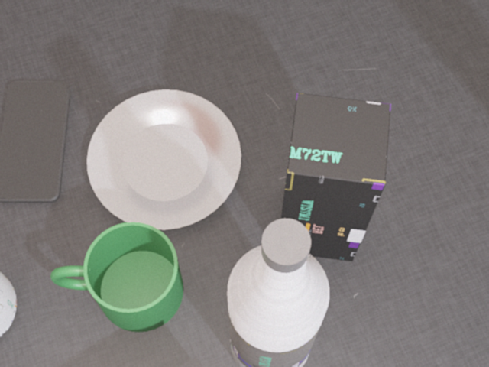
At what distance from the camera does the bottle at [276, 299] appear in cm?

The bottle at [276, 299] has a depth from the camera of 54.0 cm.

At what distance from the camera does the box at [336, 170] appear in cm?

The box at [336, 170] has a depth from the camera of 61.4 cm.

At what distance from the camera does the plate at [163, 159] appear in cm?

The plate at [163, 159] has a depth from the camera of 83.1 cm.

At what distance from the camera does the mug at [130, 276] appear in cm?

The mug at [130, 276] has a depth from the camera of 78.2 cm.

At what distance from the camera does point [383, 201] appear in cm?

Point [383, 201] has a depth from the camera of 81.8 cm.

